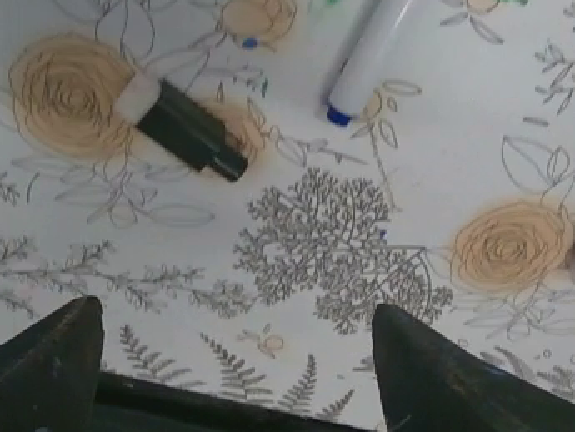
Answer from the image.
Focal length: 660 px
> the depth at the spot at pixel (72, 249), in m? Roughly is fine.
0.22 m
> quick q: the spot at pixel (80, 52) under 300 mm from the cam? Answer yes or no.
Yes
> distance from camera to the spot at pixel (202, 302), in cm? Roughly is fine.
23 cm
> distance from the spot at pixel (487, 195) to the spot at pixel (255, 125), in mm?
77 mm
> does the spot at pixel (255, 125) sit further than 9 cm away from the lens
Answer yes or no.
Yes
